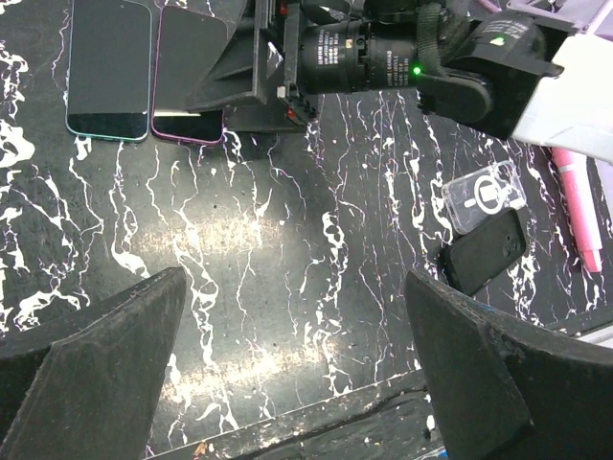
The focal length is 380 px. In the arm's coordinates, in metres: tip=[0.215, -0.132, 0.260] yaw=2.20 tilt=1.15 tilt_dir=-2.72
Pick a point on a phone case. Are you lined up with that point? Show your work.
Phone case: pixel (108, 62)
Where the gripper would land if lowered straight down: (194, 302)
Gap right in the image: about -0.100 m
Gap up in the image: about 0.229 m
Image right, in the arm's axes = (cos(yaw), sin(yaw)) = (cos(2.20), sin(2.20)) = (-0.589, 0.808)
Image up, in the arm's axes = (-sin(yaw), cos(yaw)) = (-0.808, -0.589)
Move = gap right * image right + gap up * image up = -0.100 * (-0.589, 0.808) + 0.229 * (-0.808, -0.589) = (-0.126, -0.216) m
Target = tip + move = (0.215, -0.132) + (-0.126, -0.216) = (0.089, -0.348) m
Length of the move = sqrt((-0.126)^2 + (-0.216)^2) = 0.250 m
Lined up (within 0.02 m)? 0.250 >= 0.02, so no
